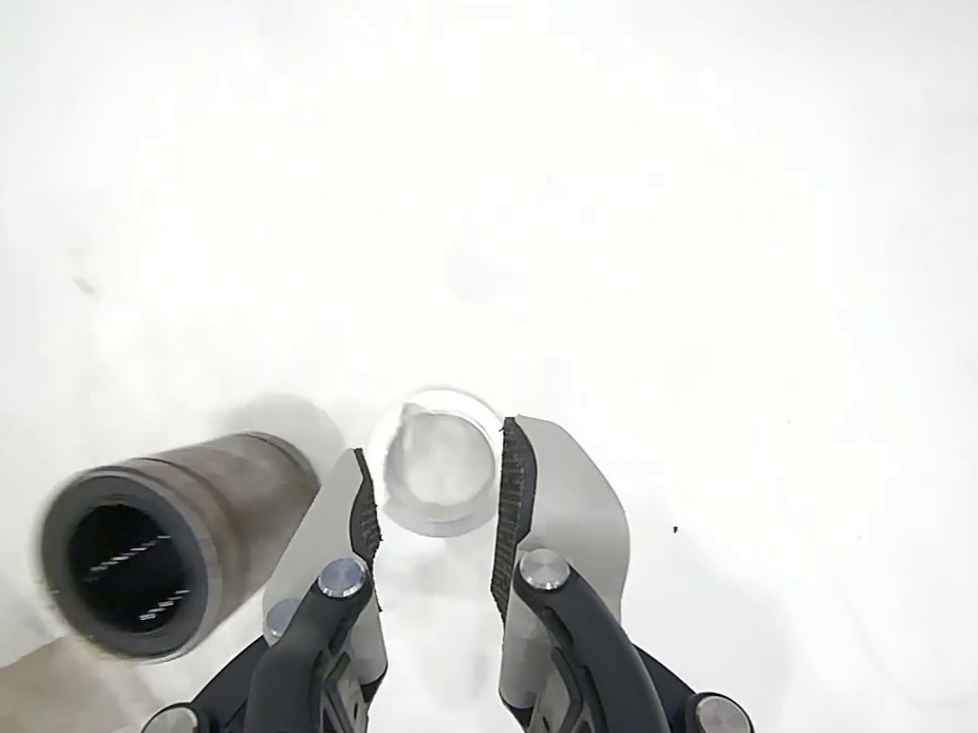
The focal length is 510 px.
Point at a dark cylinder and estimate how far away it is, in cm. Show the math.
Location: (195, 511)
Opposite edges: (162, 453), (207, 635)
Apparent span = sqrt((207 - 162)^2 + (635 - 453)^2) = 187 px
Actual span: about 4.8 cm
Distance from the camera = focal length * actual span / apparent span = 510 * 4.8 / 187 = 13.1 cm
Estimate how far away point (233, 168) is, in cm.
17.4
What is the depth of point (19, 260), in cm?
18.6
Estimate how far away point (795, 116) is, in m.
0.155
